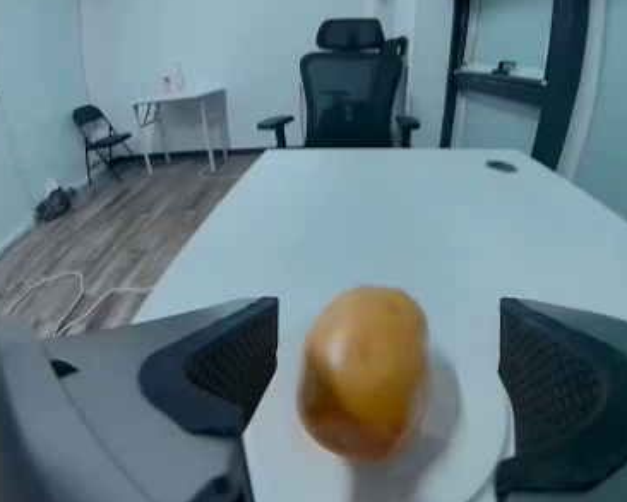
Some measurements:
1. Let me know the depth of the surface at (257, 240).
0.33m
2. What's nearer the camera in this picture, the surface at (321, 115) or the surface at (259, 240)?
the surface at (259, 240)
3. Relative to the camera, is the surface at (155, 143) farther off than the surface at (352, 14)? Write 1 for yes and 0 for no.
1
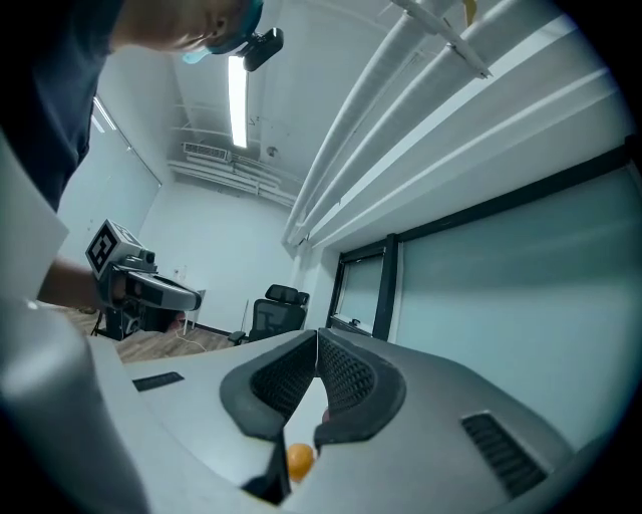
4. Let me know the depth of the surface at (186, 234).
2.37m
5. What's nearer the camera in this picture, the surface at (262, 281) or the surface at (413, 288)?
the surface at (413, 288)
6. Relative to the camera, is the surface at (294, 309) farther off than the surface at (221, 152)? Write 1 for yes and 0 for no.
0
